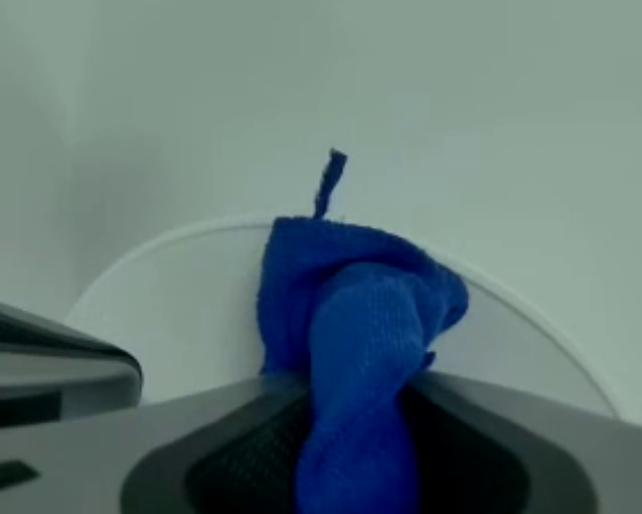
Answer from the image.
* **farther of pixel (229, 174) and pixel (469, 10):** pixel (229, 174)
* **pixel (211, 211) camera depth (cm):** 46
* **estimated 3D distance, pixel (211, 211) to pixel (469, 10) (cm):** 40
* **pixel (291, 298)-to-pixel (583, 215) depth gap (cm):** 17
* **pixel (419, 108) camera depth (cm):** 34
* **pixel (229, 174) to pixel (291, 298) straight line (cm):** 35
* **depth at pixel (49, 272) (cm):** 54
